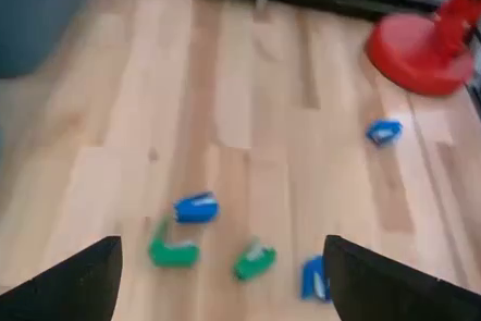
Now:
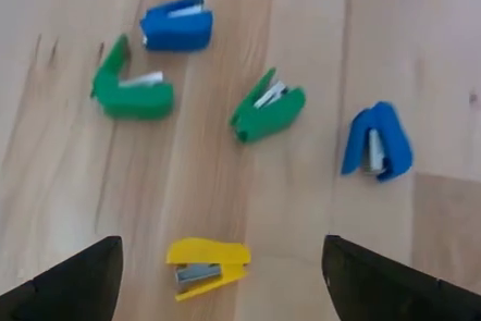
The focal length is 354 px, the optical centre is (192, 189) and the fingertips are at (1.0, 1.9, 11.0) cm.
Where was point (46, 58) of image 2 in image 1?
[112, 227]
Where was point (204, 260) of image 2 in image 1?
out of view
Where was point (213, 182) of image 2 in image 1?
[224, 307]
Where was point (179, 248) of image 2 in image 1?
out of view
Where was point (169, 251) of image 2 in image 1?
out of view
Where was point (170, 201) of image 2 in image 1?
[198, 320]
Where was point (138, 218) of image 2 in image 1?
out of view
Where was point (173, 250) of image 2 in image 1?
out of view
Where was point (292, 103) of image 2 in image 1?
[268, 257]
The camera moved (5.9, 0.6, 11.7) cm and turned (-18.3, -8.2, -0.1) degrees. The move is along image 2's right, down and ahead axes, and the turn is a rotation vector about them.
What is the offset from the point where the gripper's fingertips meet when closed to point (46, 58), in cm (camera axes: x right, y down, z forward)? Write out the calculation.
Same point in image 1: (112, 227)
Lens distortion: small
Corrected for the turn = (112, 227) rotated by (18.3, 8.2, 0.1) degrees = (163, 113)
Disparity in x = 163 - 46 = 117 px
Pixels from centre = 163 - 192 = -29 px
Depth = (focal length * move right - pixels from centre * move ahead) / disparity = (354 * 5.9 - (-29) * 11.7) / 117 = (2088.6 - (-339.3)) / 117 = 2427.9 / 117 = 20.8 cm
Right of the camera ~ -8.7 cm
Down from the camera ~ -7.8 cm
From the fingertips = (right, down, depth) - fingertips = (-8.7, -7.8, 20.8) - (1.0, 1.9, 11.0) = (-9.7, -9.7, 9.8) cm
Between the fingers? no
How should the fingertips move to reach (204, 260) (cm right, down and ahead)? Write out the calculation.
Same point in image 1: out of view, so can't triangulate
Depth ~ 16.2 cm
Right of the camera = (x - centre x) * depth / focal length = (204 - 192) * 16.2 / 354 = 0.5 cm
Down from the camera = (y - centre y) * depth / focal length = (260 - 189) * 16.2 / 354 = 3.2 cm
From the fingertips = (right, down, depth) - fingertips = (0.5, 3.2, 16.2) - (1.0, 1.9, 11.0) = (-0.5, 1.3, 5.2) cm
Between the fingers? no
